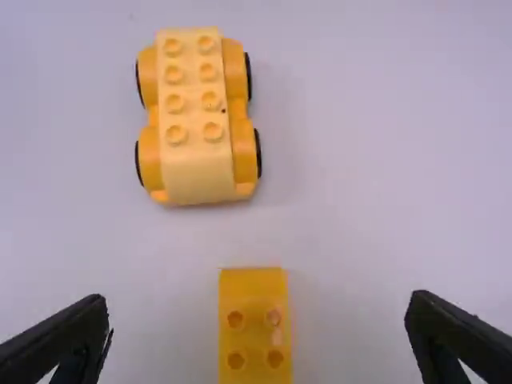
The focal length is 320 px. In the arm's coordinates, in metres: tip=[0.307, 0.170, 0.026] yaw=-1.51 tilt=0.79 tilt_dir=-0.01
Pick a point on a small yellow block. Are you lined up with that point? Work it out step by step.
Small yellow block: pixel (254, 292)
Where the gripper would land, going straight down: (253, 309)
Offset right in the image ~ 0.001 m
Offset up in the image ~ 0.006 m
Image right, in the arm's axes = (cos(yaw), sin(yaw)) = (cos(-1.51), sin(-1.51)) = (0.061, -0.998)
Image up, in the arm's axes = (-sin(yaw), cos(yaw)) = (0.998, 0.061)
Move = offset right * image right + offset up * image up = 0.001 * (0.061, -0.998) + 0.006 * (0.998, 0.061) = (0.006, -0.001) m
Target = tip + move = (0.307, 0.170) + (0.006, -0.001) = (0.313, 0.169) m
Distance to move = sqrt(0.006**2 + (-0.001)**2) = 0.006 m
Lined up (within 0.02 m)? 0.006 < 0.02, so yes
